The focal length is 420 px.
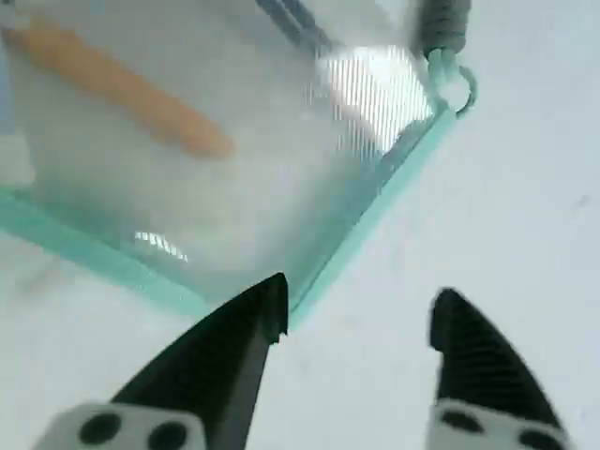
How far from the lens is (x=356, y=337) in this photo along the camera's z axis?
21.4 centimetres

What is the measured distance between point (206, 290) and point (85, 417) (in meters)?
0.12

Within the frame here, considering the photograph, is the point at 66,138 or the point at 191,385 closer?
the point at 191,385

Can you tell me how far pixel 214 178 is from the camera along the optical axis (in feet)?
0.57

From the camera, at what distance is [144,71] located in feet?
0.48

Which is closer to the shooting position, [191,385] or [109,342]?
[191,385]

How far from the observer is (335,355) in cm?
21.0

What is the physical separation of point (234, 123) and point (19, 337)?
112 mm

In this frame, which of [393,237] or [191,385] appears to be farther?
[393,237]

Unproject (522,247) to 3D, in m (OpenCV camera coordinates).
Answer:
(0.134, 0.014, 0.270)

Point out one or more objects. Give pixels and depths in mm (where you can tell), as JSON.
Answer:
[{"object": "small mint ring", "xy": [459, 84]}, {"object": "orange pen", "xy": [123, 94], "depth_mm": 145}]

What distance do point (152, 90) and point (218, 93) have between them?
24 millimetres

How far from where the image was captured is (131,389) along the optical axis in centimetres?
8.3

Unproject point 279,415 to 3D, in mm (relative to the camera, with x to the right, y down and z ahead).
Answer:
(-15, 92, 204)

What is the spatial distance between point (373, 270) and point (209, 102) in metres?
0.11

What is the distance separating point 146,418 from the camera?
0.07 metres

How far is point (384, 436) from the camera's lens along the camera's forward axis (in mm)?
257

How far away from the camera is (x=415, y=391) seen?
25.8cm
